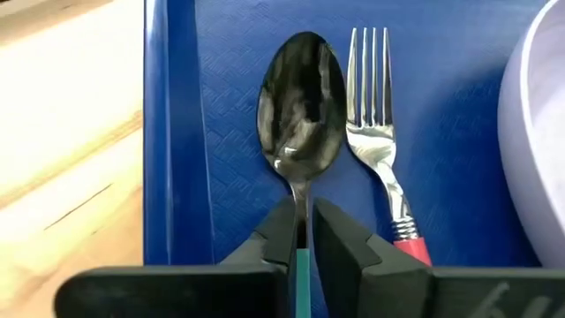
Query: The surface at x=115, y=249 and the fork near x=379, y=142: which one is nearer to the camera?
Result: surface at x=115, y=249
Query: Please tell me the depth of the spoon near x=299, y=116 as seen from the camera. (Unit: meters) Digits only.
Result: 0.121
Query: Please identify which of the surface at x=471, y=144 and the surface at x=220, y=183 is nearest the camera.
Result: surface at x=220, y=183
Query: What is the depth value of the surface at x=90, y=125 (meters)? Digits only.
Result: 0.119
Query: the surface at x=206, y=62 further than 0.29 meters from cam
Write 1 for yes and 0 for no.
Result: 0
Query: Work out how far the surface at x=448, y=214 is from the camera's viewpoint. (Unit: meters) Digits only.
Result: 0.129
